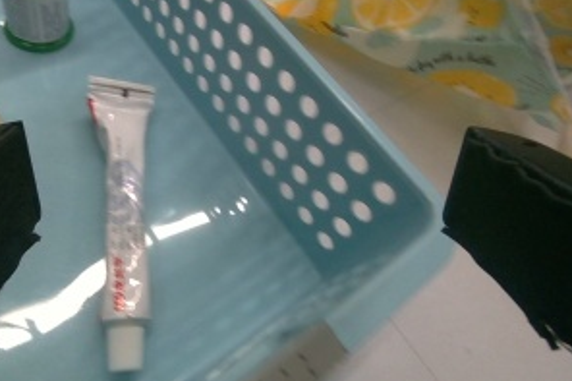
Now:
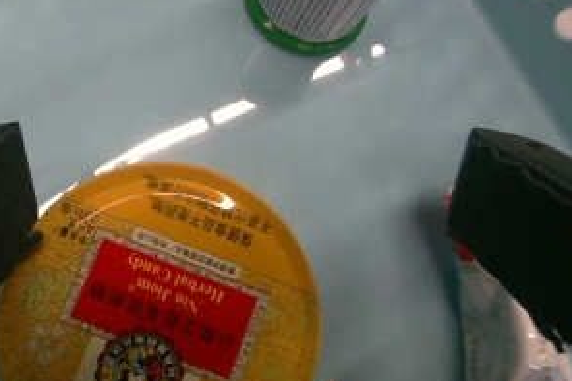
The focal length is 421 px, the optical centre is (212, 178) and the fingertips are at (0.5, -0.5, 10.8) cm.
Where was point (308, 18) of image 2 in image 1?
[23, 27]
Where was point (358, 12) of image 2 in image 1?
[47, 23]
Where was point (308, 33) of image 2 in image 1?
[28, 37]
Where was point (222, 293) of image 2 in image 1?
out of view
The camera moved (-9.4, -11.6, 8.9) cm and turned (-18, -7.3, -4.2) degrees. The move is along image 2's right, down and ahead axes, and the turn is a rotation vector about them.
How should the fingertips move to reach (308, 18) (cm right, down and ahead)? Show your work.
In image 1: (23, 27)
Lens distortion: small
Without the rotation = (23, 27) rotated by (18, 7.3, 4.2) degrees = (74, -149)
Shift in x = 74 - 308 = -234 px
Pixels from centre = 74 - 212 = -138 px
Depth = (focal length * move right - pixels from centre * move ahead) / shift = (421 * (-9.4) - (-138) * 8.9) / (-234) = (-3957.4 - (-1228.2)) / (-234) = -2729.2 / (-234) = 11.7 cm
Right of the camera = (x - centre x) * depth / focal length = (308 - 212) * 11.7 / 421 = 2.7 cm
Down from the camera = (y - centre y) * depth / focal length = (18 - 178) * 11.7 / 421 = -4.4 cm
From the fingertips = (right, down, depth) - fingertips = (2.7, -4.4, 11.7) - (0.5, -0.5, 10.8) = (2.2, -3.9, 0.9) cm
Is that point where the fingertips would close? no
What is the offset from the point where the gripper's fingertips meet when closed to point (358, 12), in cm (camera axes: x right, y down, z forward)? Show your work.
In image 1: (47, 23)
Lens distortion: small
Without the rotation = (47, 23) rotated by (18, 7.3, 4.2) degrees = (100, -154)
Shift in x = 100 - 358 = -258 px
Pixels from centre = 100 - 212 = -112 px
Depth = (focal length * move right - pixels from centre * move ahead) / shift = (421 * (-9.4) - (-112) * 8.9) / (-258) = (-3957.4 - (-996.8)) / (-258) = -2960.6 / (-258) = 11.5 cm
Right of the camera = (x - centre x) * depth / focal length = (358 - 212) * 11.5 / 421 = 4.0 cm
Down from the camera = (y - centre y) * depth / focal length = (12 - 178) * 11.5 / 421 = -4.5 cm
From the fingertips = (right, down, depth) - fingertips = (4.0, -4.5, 11.5) - (0.5, -0.5, 10.8) = (3.5, -4.0, 0.7) cm
Is that point where the fingertips would close? no
